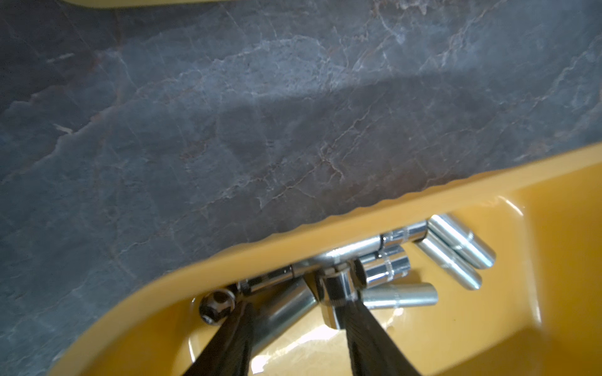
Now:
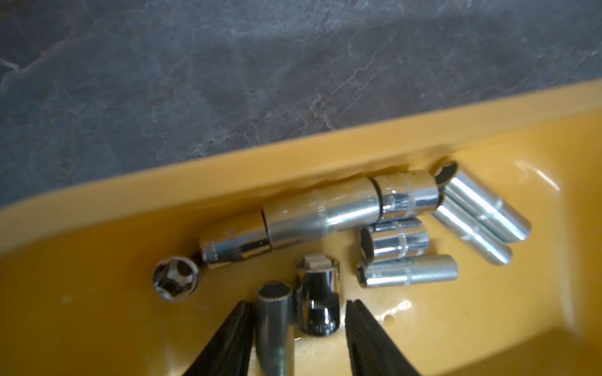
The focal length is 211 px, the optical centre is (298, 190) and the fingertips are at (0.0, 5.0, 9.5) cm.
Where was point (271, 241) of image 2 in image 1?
[294, 270]
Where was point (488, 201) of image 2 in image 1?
[461, 233]
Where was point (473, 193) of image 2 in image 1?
[450, 227]
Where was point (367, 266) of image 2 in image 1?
[363, 290]
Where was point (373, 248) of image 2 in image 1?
[366, 277]
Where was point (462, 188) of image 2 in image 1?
[441, 223]
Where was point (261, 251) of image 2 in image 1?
[285, 277]
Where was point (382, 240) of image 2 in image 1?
[373, 268]
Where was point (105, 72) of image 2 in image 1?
[146, 131]
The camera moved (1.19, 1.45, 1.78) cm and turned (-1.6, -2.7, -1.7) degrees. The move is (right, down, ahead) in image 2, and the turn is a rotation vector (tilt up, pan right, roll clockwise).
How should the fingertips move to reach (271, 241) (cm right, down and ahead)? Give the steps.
Match in image 1: (294, 270)
Lens distortion: small
Corrected for the turn = (294, 270) rotated by (1.6, 2.7, 1.7) degrees = (302, 263)
Shift in x = 302 - 271 = 31 px
Pixels from centre = 302 - 298 = 4 px
Depth = (focal length * move right - pixels from centre * move ahead) / shift = (211 * 1.19 - 4 * 1.78) / 31 = (251.09 - 7.12) / 31 = 243.97 / 31 = 7.9 cm
Right of the camera = (x - centre x) * depth / focal length = (271 - 298) * 7.9 / 211 = -1.0 cm
Down from the camera = (y - centre y) * depth / focal length = (241 - 190) * 7.9 / 211 = 1.9 cm
Offset = (right, down, depth) - fingertips = (-1.0, 1.9, 7.9) - (0.0, 5.0, 9.5) = (-1.0, -3.1, -1.6) cm
Would closing now pinch that exact spot? no
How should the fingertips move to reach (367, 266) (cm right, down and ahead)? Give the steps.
Match in image 1: (363, 290)
Lens distortion: small, but non-square pixels can throw off triangulation
Depth by eye ≈ 9.3 cm
Right of the camera ≈ 3.1 cm
Down from the camera ≈ 3.1 cm
Offset = (right, down, depth) - fingertips = (3.1, 3.1, 9.3) - (0.0, 5.0, 9.5) = (3.1, -1.9, -0.2) cm
Would closing now pinch that exact spot? maybe
